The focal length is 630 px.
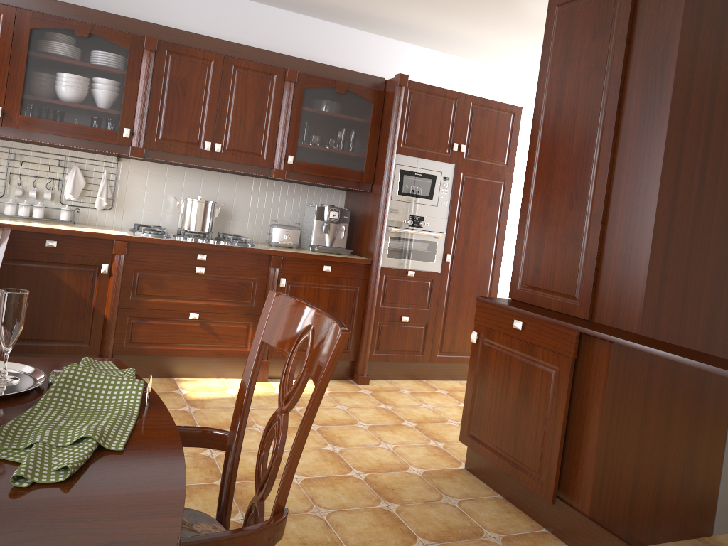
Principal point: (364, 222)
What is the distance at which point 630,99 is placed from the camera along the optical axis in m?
2.44

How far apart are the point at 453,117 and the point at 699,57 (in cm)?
213

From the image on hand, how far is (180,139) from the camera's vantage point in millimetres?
3705

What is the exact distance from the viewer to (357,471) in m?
2.70

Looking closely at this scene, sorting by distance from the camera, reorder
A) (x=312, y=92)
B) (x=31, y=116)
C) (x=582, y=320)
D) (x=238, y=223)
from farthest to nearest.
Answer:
1. (x=238, y=223)
2. (x=312, y=92)
3. (x=31, y=116)
4. (x=582, y=320)

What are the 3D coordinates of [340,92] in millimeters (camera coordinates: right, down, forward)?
(-151, -848, 4102)

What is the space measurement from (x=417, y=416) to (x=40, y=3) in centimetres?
307

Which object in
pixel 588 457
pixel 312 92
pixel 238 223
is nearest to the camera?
pixel 588 457

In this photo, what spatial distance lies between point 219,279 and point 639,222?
93.6 inches

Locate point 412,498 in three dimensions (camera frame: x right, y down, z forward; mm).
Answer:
(195, 1100, 2511)

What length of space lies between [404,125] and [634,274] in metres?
2.18

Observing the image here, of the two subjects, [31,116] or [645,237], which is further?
[31,116]

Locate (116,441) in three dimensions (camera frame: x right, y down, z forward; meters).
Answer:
(-0.32, 0.29, 0.82)

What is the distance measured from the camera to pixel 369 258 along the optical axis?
13.7ft

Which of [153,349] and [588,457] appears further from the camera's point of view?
[153,349]

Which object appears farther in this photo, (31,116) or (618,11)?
(31,116)

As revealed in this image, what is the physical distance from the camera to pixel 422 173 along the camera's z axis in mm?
4281

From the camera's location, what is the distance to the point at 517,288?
287cm

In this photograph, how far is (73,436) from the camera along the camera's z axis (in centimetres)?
80

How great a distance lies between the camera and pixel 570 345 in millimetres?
2316

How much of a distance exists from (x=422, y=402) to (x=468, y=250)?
1151 millimetres

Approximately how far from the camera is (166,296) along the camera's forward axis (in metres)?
3.62

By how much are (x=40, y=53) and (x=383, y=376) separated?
285 cm
